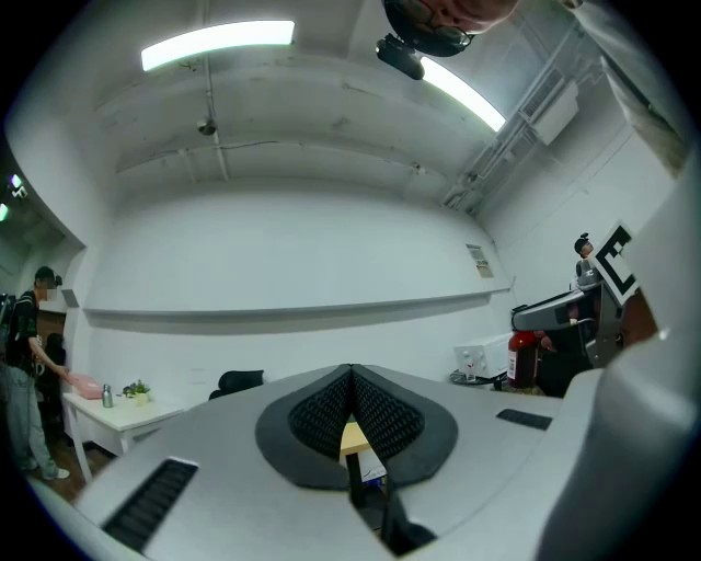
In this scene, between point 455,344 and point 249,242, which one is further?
point 455,344

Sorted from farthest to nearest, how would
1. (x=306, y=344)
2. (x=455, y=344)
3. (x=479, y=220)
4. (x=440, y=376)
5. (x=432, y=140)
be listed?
(x=479, y=220), (x=432, y=140), (x=455, y=344), (x=440, y=376), (x=306, y=344)

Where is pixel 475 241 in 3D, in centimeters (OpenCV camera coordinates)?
(210.5, -67.6, 235.4)

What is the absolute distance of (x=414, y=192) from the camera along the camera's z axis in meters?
2.348

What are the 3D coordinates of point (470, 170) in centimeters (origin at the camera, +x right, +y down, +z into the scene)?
(184.1, -171.8, 192.7)

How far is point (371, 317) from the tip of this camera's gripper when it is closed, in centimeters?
139.5

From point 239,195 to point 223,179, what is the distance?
1.592ft

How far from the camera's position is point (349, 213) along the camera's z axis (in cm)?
178.6

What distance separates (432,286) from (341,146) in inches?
73.70

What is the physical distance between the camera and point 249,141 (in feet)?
4.186

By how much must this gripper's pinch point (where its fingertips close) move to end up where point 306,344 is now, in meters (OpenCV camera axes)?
(-0.358, 0.440, 1.114)

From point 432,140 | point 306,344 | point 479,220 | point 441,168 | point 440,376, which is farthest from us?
point 479,220

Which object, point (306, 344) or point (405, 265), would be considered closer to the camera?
point (306, 344)

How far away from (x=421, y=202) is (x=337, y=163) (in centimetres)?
141.9

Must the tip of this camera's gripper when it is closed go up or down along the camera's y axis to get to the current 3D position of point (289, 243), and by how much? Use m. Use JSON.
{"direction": "up", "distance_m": 0.392}

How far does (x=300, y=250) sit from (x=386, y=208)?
127.2 centimetres

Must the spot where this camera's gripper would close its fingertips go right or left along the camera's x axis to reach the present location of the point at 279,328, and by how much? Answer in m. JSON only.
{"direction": "left", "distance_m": 0.571}

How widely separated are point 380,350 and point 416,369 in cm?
40.0

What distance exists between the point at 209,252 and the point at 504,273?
4008 millimetres

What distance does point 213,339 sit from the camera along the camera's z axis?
103.7 centimetres

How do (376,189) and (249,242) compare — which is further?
(376,189)

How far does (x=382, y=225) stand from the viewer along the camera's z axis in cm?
183.1

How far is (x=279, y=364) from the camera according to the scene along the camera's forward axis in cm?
110.7

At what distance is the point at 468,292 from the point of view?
1.734m

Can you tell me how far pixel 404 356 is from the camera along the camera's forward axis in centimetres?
136.5

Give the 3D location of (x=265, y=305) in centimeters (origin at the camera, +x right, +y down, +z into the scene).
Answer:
(-62.0, 17.1, 111.9)

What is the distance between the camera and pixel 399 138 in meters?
1.678
